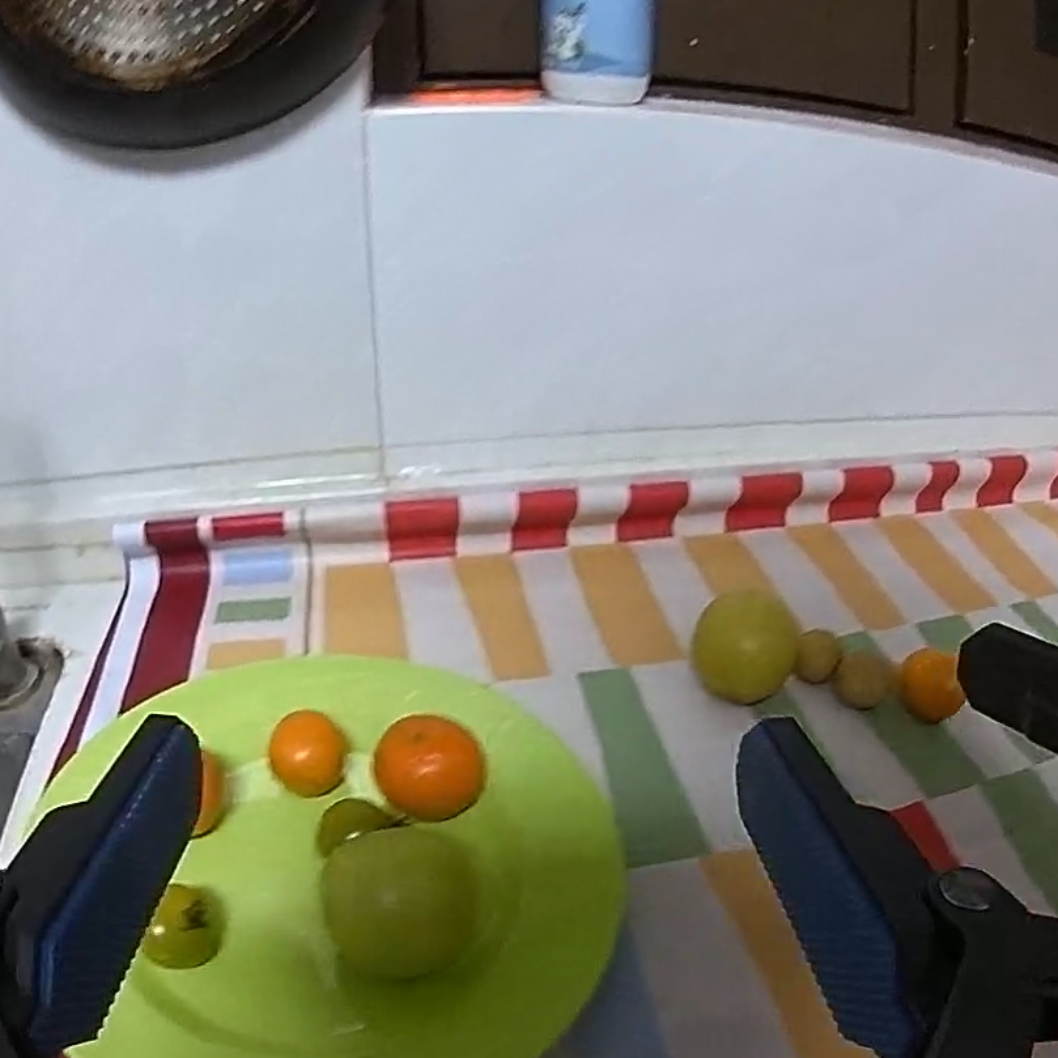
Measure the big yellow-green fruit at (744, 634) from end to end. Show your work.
Physical size ≈ 5.1 cm
Edge pixels: (744, 590), (744, 704)
Size in the image = 704 − 590 = 114 px
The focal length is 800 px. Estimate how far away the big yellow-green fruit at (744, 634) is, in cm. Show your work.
Depth = focal length × physical size / size in the image = 800 × 5.1 / 114 = 35.8 cm
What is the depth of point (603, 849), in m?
0.26
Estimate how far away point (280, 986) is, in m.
0.22
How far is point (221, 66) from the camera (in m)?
0.30
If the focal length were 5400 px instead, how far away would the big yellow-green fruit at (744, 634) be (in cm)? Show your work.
Depth = focal length × physical size / size in the image = 5400 × 5.1 / 114 = 241.6 cm
